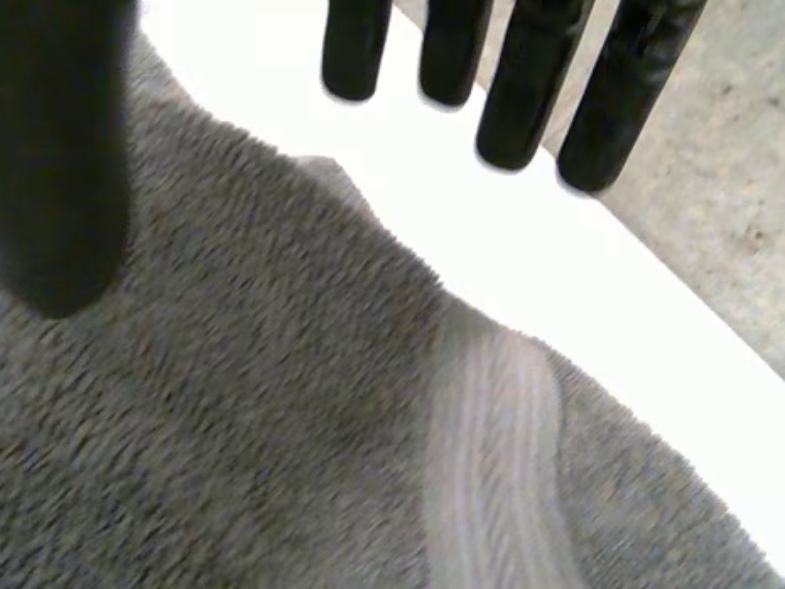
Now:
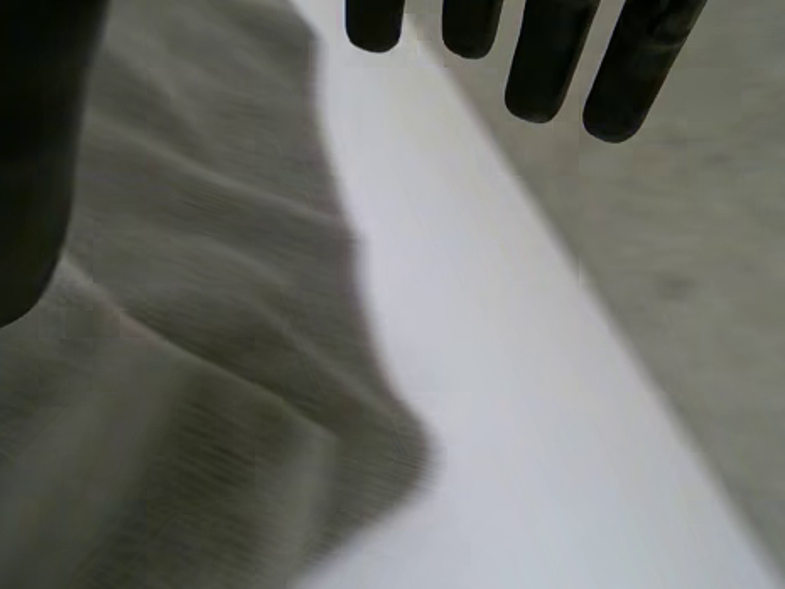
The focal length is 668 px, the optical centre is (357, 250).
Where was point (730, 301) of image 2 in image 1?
out of view
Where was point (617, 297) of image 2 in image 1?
[689, 264]
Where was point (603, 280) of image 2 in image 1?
[670, 249]
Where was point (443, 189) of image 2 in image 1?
[504, 175]
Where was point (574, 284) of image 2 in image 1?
[645, 257]
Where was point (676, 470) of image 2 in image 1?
out of view
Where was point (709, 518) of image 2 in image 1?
out of view
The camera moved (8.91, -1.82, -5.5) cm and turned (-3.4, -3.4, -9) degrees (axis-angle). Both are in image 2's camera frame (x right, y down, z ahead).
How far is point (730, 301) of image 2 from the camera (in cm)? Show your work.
In image 1: out of view, so can't triangulate
Depth by eye ≈ 60.1 cm
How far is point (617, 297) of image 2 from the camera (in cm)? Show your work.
In image 1: (689, 264)
Lens distortion: small
Corrected for the turn = (689, 264) rotated by (3.4, 3.4, 9) degrees = (736, 281)
Parallax in x = 736 - 617 = 119 px
Pixels from centre = 736 - 357 = 379 px
Depth = (focal length × move right - pixels from centre × move ahead) / parallax = (668 × 8.91 - 379 × (-5.5)) / 119 = (5951.88 - (-2084.5)) / 119 = 8036.38 / 119 = 67.5 cm
